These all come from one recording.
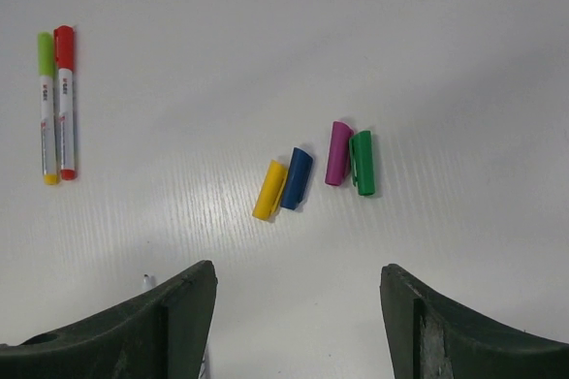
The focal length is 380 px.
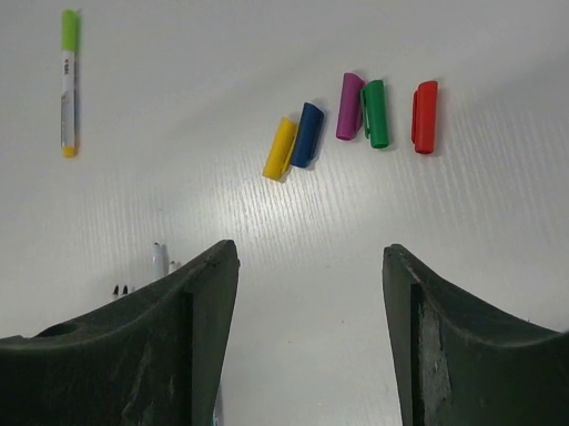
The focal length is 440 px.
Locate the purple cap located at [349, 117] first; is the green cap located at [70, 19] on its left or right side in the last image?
Left
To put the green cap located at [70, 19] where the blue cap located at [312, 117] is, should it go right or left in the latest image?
Right
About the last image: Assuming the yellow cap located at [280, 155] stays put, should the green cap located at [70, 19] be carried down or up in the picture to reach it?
Down
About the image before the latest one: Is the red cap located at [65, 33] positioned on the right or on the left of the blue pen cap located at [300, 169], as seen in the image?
Left
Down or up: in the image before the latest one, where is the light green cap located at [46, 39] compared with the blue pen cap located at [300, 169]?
Up
